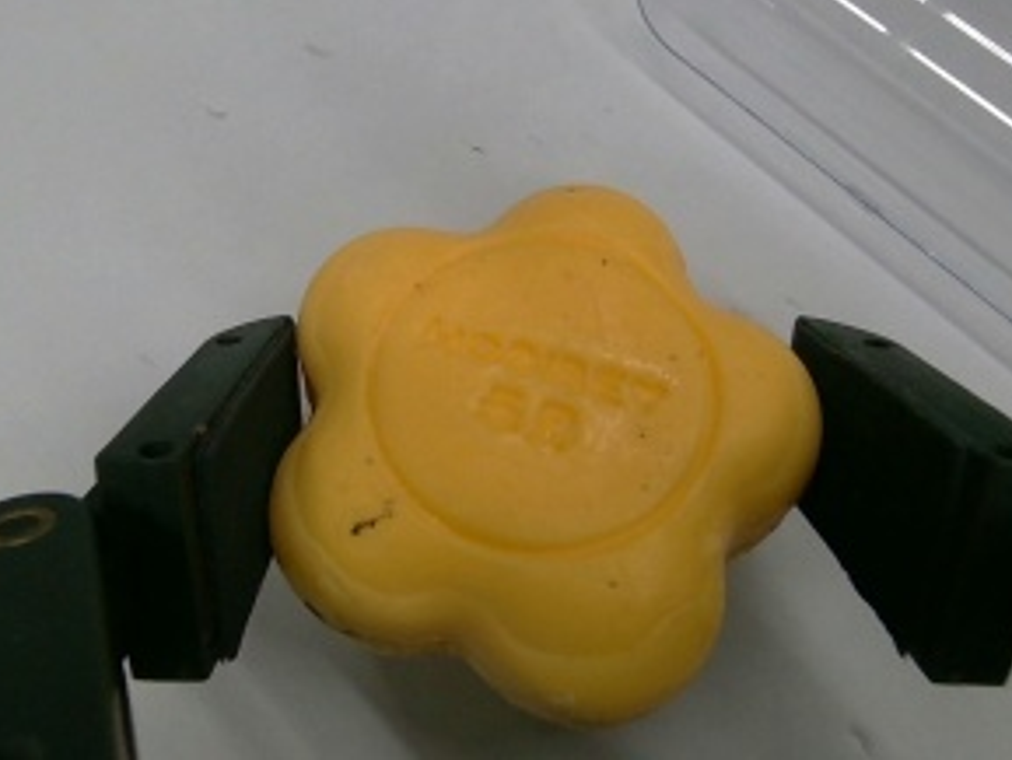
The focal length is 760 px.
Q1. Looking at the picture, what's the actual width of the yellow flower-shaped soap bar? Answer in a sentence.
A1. To grasp the yellow flower-shaped soap bar, the gripper must open about 5.0 cm.

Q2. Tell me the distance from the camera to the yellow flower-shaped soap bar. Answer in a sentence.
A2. The picture puts the yellow flower-shaped soap bar at a depth of 7.0 cm.

